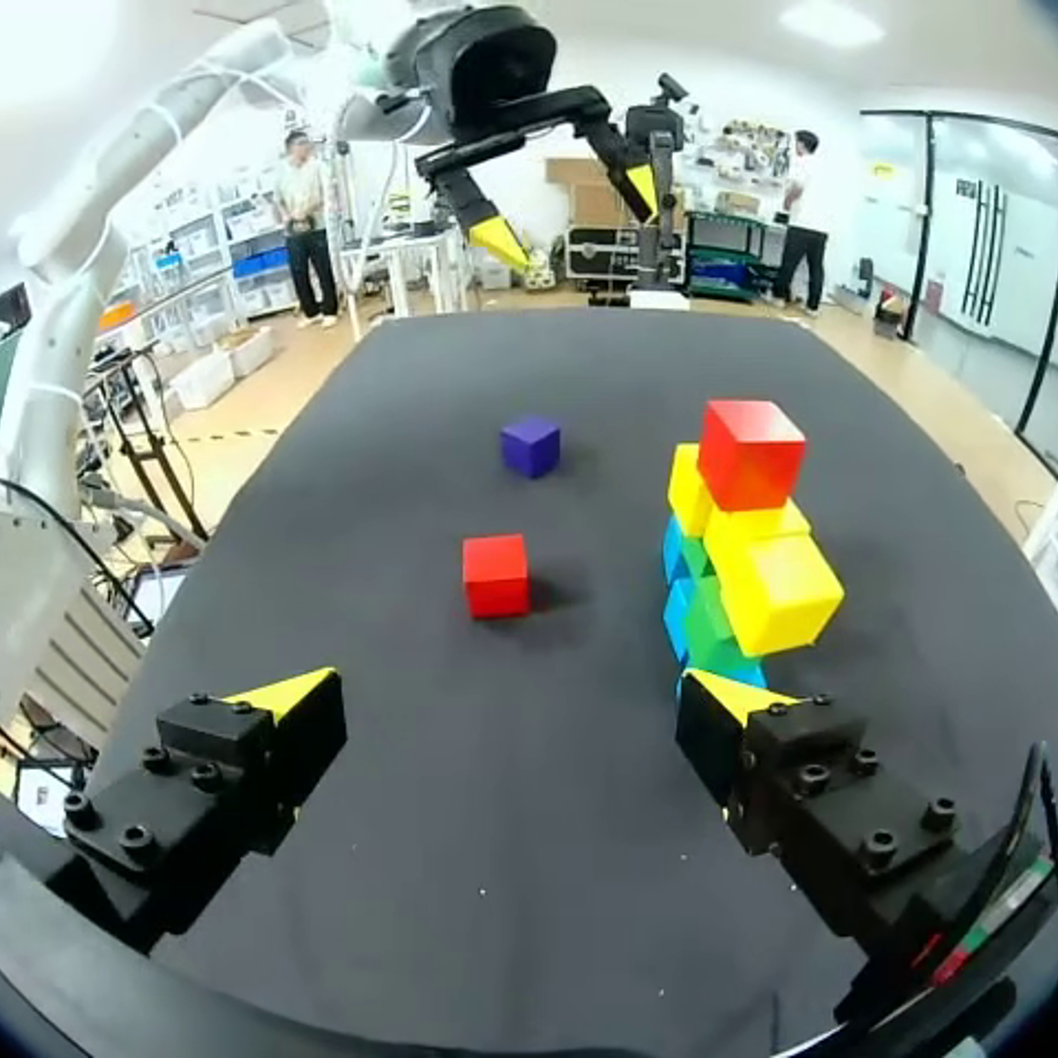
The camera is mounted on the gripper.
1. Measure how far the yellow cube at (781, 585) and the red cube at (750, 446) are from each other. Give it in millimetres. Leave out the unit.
46
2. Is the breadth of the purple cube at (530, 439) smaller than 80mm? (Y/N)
Y
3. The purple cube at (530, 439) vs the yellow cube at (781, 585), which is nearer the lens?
yellow cube
